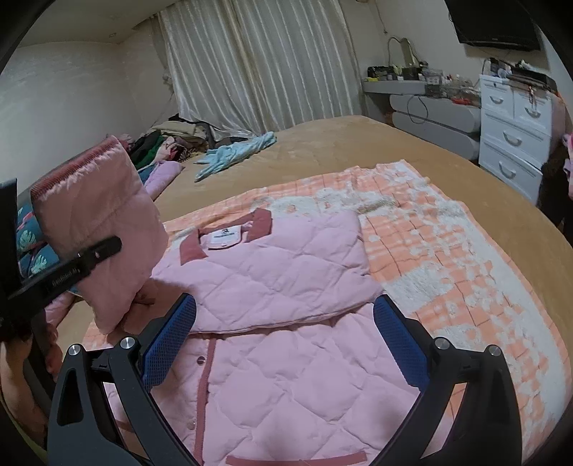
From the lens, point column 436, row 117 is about 117 cm away.
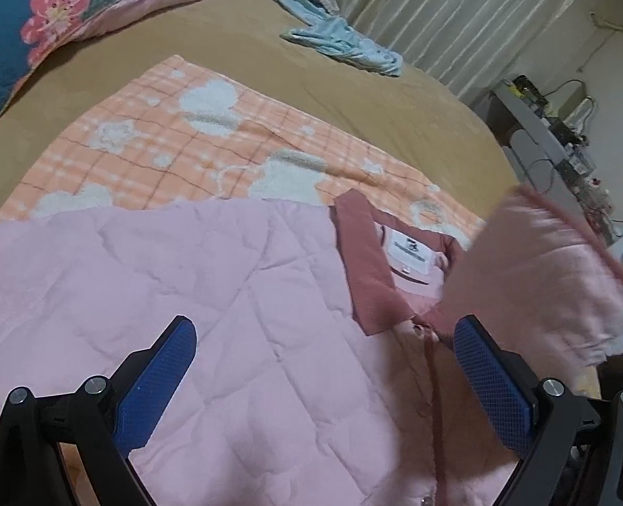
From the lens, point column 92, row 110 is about 31 cm away.
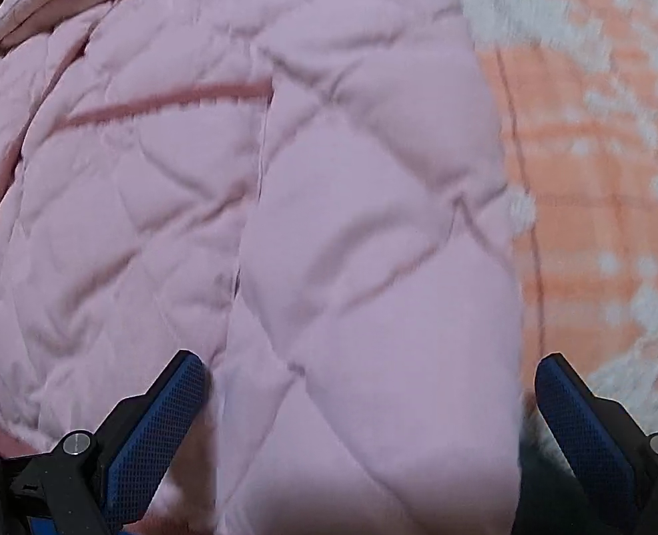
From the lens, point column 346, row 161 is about 13 cm away.
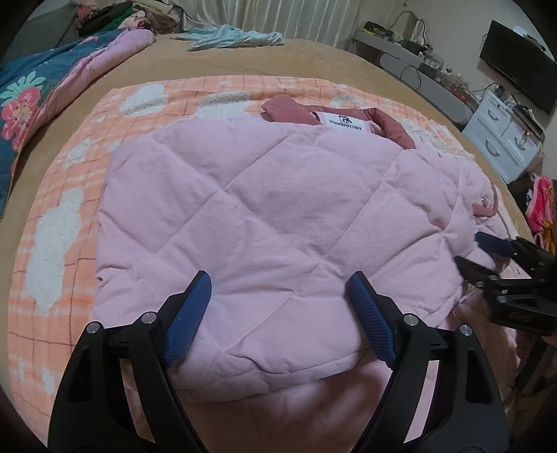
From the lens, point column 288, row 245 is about 12 cm away.
